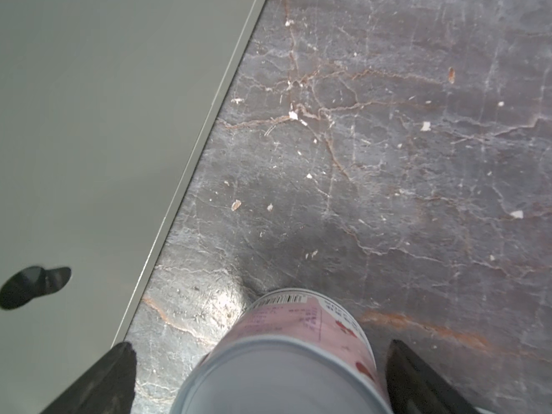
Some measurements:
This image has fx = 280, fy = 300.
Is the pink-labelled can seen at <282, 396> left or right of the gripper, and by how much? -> 0.7 centimeters right
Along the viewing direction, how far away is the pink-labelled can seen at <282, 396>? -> 8.2 centimeters
